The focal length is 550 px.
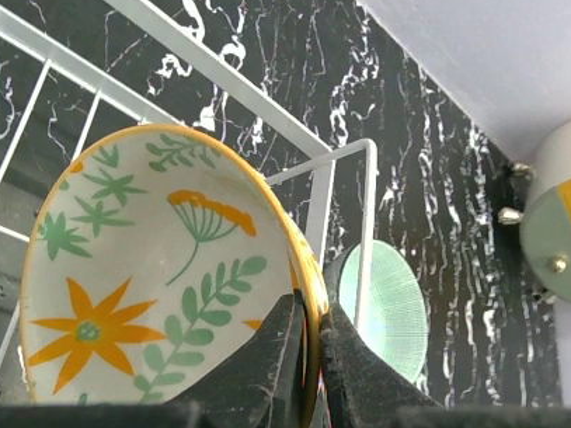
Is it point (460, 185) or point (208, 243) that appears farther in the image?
point (460, 185)

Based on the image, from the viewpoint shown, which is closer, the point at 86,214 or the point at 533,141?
the point at 86,214

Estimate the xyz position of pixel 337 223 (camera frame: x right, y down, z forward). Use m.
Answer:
(0.045, 0.009, 0.475)

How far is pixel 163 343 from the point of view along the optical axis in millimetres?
191

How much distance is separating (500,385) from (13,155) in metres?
0.570

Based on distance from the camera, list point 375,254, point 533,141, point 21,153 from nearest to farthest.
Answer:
point 21,153
point 375,254
point 533,141

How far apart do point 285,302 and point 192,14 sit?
328 millimetres

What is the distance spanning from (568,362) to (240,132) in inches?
27.68

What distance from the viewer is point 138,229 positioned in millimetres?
195

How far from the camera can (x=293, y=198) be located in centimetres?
44.1

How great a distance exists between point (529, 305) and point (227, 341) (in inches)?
27.08

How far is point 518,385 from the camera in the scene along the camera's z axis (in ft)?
2.187

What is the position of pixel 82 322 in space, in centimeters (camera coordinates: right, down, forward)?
(-7.1, 3.8, 19.6)

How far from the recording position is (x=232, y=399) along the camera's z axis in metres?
0.080

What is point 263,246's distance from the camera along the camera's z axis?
177mm

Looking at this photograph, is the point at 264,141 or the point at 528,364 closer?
the point at 264,141

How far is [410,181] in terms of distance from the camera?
0.590 m

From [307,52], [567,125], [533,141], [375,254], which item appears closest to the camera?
[375,254]

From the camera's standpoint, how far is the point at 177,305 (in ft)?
0.633

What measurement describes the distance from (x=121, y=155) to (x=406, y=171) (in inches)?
17.61

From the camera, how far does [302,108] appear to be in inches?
18.91

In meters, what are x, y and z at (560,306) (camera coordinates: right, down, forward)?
(0.444, 0.149, 0.854)

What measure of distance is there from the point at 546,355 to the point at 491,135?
0.330m
